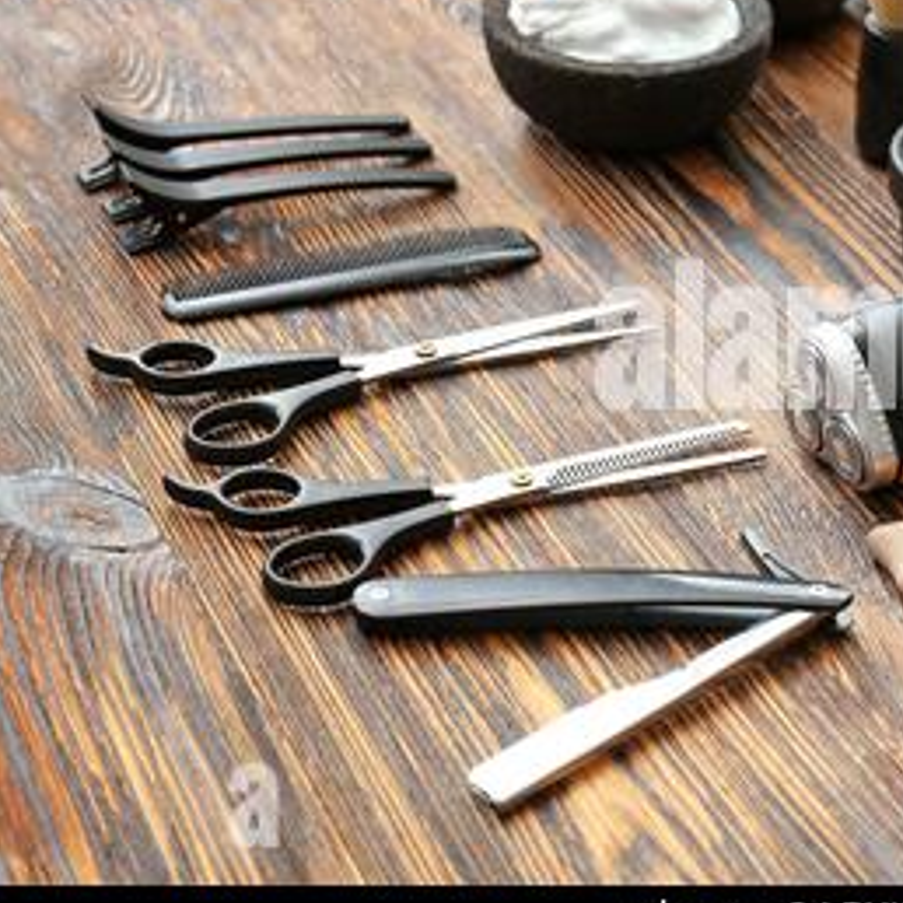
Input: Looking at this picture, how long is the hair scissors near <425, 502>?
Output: 17.2 centimetres
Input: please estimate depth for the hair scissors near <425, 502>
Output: 108.0 centimetres
